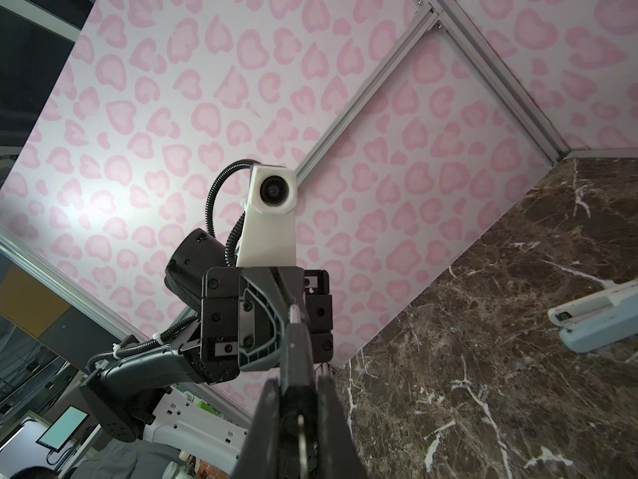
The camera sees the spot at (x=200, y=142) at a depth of 0.61 m.
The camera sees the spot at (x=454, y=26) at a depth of 0.55 m.
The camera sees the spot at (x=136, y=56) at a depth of 0.56 m.
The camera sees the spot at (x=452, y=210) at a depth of 0.69 m.
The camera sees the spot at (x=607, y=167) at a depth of 0.50 m.
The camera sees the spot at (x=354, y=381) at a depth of 0.63 m.
